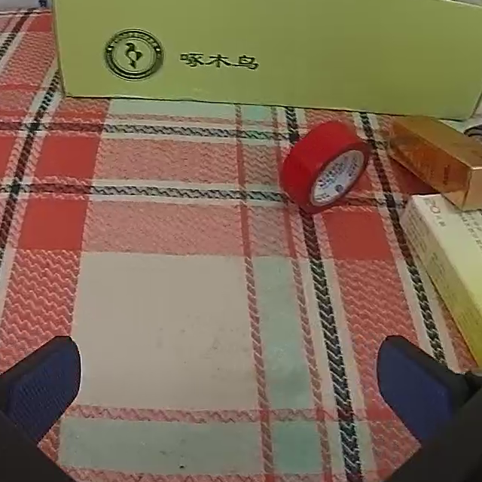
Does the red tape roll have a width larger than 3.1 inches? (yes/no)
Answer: no
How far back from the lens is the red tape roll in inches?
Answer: 10
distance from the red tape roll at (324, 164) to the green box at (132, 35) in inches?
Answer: 5
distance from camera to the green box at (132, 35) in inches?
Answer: 12
